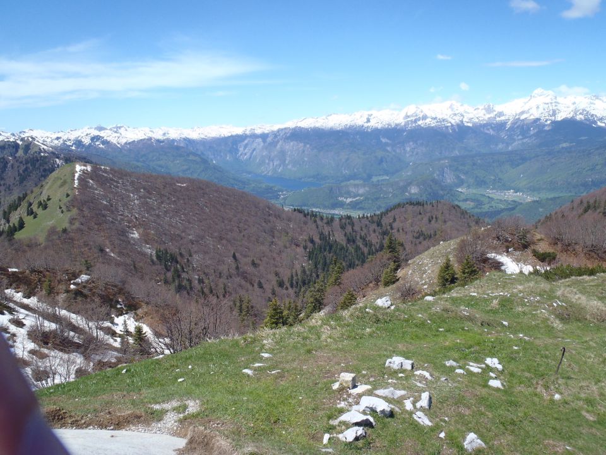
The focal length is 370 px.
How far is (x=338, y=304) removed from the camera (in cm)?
6078

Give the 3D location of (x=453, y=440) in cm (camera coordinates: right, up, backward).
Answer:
(450, -635, -1111)

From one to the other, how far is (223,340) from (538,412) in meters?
15.0

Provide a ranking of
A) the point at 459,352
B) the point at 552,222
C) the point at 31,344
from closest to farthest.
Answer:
the point at 459,352
the point at 31,344
the point at 552,222

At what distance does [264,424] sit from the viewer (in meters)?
11.1

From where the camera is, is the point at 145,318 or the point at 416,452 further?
the point at 145,318

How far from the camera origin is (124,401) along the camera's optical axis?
12961mm

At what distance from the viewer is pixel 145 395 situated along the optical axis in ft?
44.2

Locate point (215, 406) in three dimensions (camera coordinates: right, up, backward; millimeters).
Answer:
(-2845, -5823, -12086)

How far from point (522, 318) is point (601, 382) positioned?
890 centimetres

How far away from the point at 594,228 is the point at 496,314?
51378 mm

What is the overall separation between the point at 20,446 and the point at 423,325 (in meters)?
22.1

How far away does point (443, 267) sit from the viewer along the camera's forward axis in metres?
52.9

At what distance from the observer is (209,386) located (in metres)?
14.1

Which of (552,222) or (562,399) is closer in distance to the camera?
(562,399)

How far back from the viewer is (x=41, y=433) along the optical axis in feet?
9.84

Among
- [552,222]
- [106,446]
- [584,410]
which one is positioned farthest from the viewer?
[552,222]

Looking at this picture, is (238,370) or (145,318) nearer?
(238,370)

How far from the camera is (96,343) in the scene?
3950cm

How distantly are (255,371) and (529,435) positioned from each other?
10040mm

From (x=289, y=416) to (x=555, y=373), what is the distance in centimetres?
1265

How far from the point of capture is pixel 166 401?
41.7 ft

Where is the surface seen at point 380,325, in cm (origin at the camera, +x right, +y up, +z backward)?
(460, -584, -2209)
